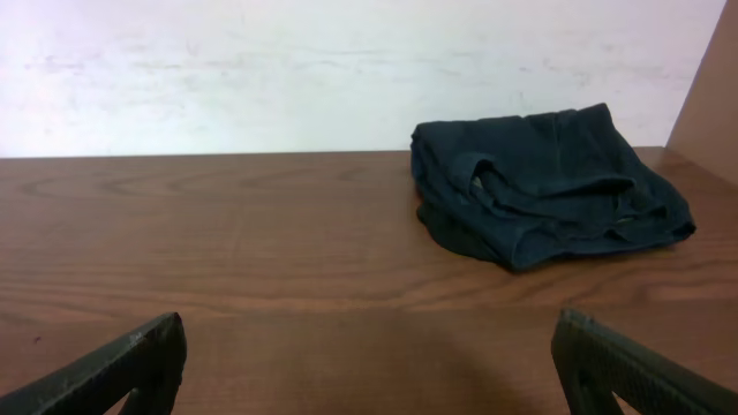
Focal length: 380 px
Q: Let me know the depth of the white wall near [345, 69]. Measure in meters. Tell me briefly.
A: Estimated at 0.551 m.
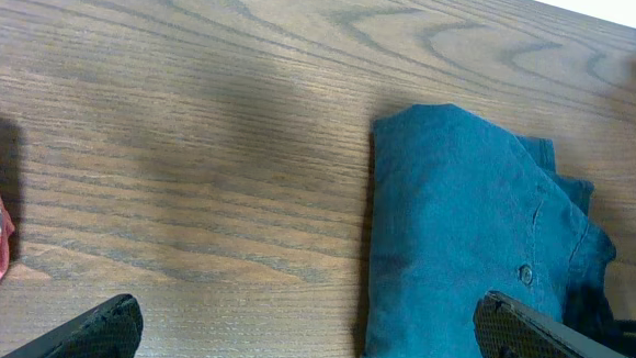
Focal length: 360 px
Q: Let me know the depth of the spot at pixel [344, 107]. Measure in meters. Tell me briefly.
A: Estimated at 0.321 m.
